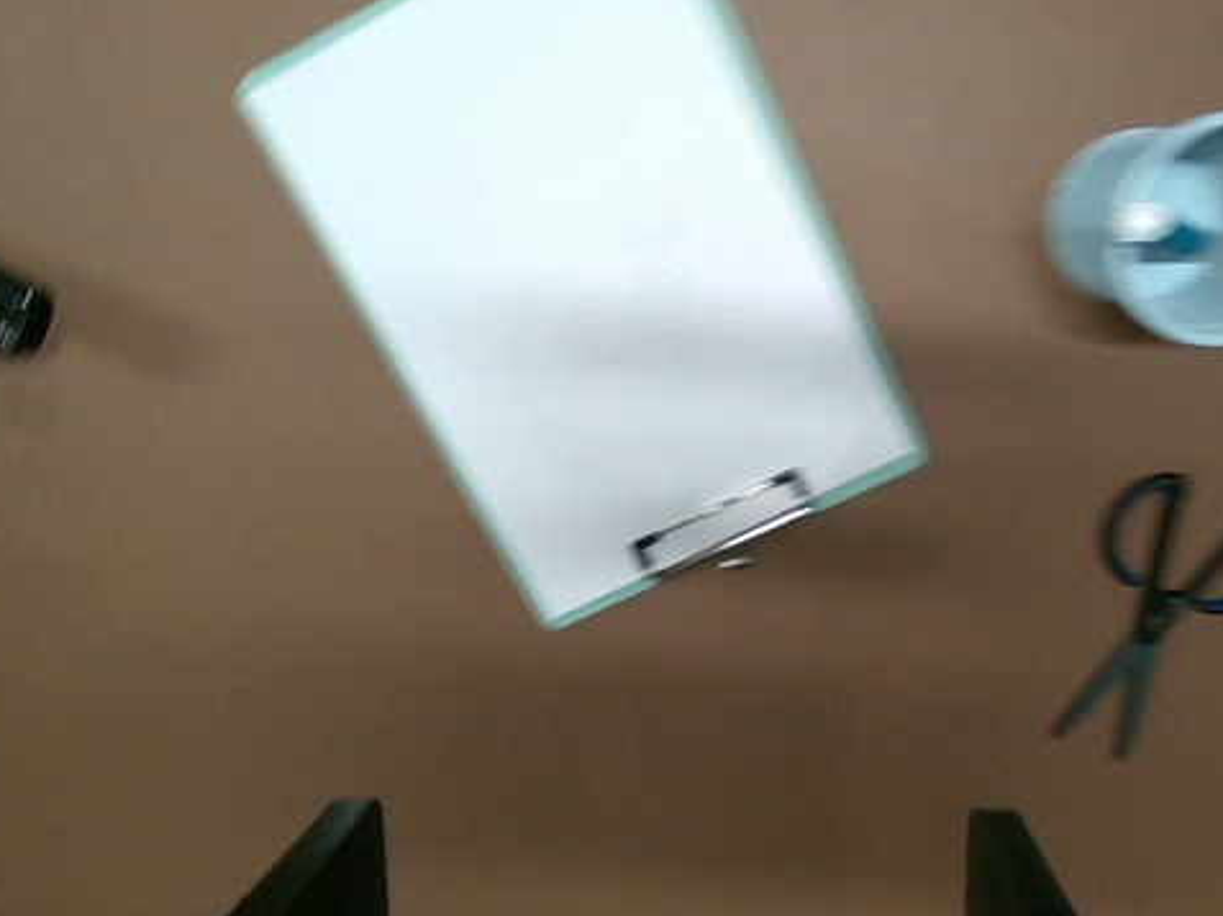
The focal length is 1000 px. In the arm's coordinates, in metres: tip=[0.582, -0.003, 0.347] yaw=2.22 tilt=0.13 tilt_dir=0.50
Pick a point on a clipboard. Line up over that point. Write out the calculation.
Clipboard: pixel (534, 157)
Spot straight below the gripper: (733, 421)
Offset right in the image: about -0.093 m
Offset up in the image: about 0.129 m
Image right, in the arm's axes = (cos(yaw), sin(yaw)) = (cos(2.22), sin(2.22)) = (-0.605, 0.797)
Image up, in the arm's axes = (-sin(yaw), cos(yaw)) = (-0.797, -0.605)
Move = offset right * image right + offset up * image up = -0.093 * (-0.605, 0.797) + 0.129 * (-0.797, -0.605) = (-0.047, -0.152) m
Goal = tip + move = (0.582, -0.003) + (-0.047, -0.152) = (0.535, -0.155) m
Length of the move = sqrt((-0.047)^2 + (-0.152)^2) = 0.159 m
Already lined up (within 0.02 m)? 0.159 >= 0.02, so no
